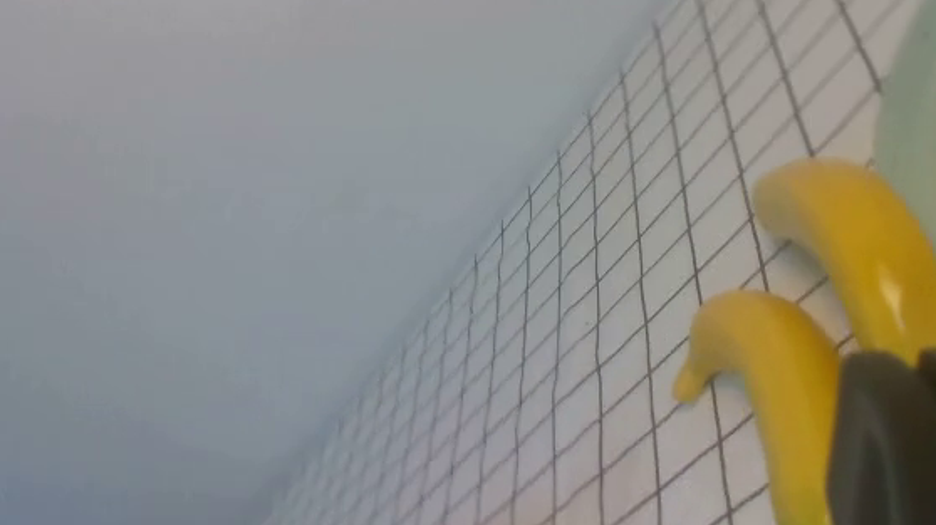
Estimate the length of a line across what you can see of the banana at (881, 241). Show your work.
Real size: about 4.0 cm
Edges: (832, 281), (913, 216)
Apparent size = sqrt((913 - 832)^2 + (281 - 216)^2) = 104 px
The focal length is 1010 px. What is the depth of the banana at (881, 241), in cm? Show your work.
Depth = focal length * real size / apparent size = 1010 * 4.0 / 104 = 38.8 cm
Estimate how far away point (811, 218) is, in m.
0.422
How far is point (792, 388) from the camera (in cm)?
41.0
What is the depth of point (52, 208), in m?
0.949
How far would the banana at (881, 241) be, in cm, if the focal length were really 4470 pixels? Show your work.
Depth = focal length * real size / apparent size = 4470 * 4.0 / 104 = 171.9 cm
